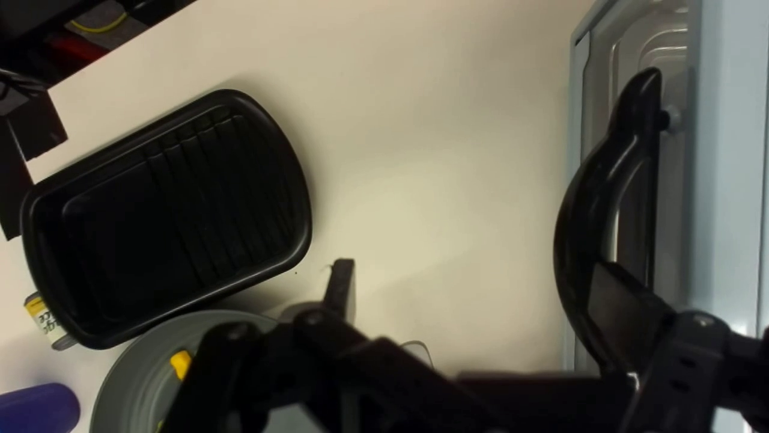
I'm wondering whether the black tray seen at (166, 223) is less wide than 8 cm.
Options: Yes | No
No
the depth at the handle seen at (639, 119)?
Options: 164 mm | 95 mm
164 mm
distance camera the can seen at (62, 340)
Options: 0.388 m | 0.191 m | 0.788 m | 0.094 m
0.388 m
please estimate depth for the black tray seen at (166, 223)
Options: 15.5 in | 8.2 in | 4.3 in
15.5 in
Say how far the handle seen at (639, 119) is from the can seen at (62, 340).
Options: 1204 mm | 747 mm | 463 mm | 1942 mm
463 mm
